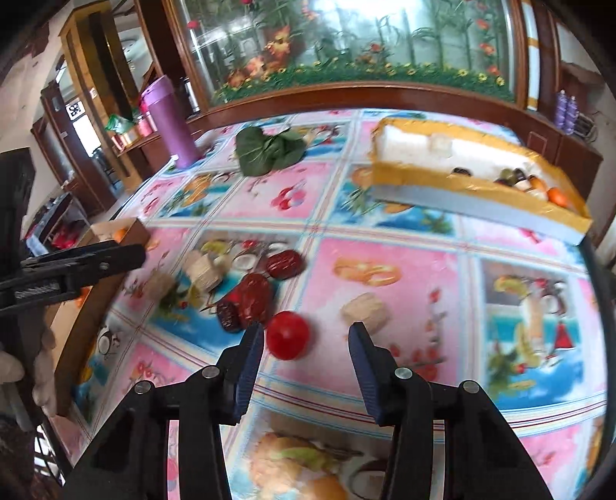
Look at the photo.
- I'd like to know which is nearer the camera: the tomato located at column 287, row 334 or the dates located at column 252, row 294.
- Closer: the tomato
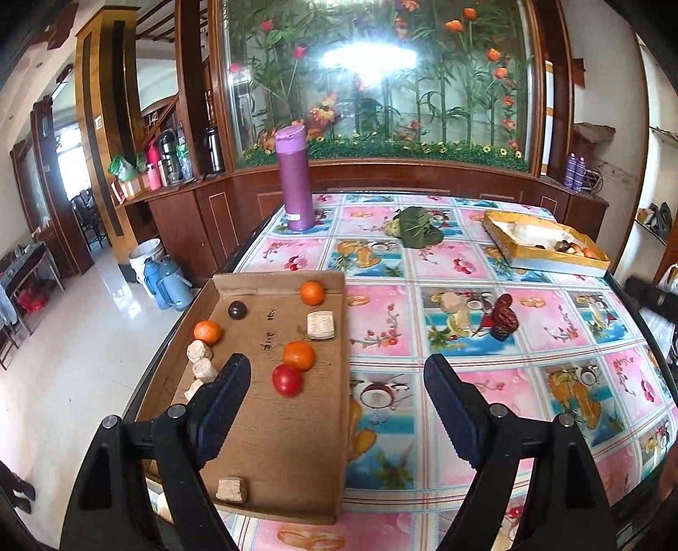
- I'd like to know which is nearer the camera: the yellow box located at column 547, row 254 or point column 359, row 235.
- Closer: the yellow box located at column 547, row 254
